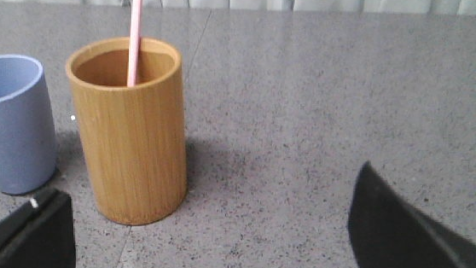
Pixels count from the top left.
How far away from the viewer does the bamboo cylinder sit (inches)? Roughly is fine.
11 inches
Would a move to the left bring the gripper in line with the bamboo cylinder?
yes
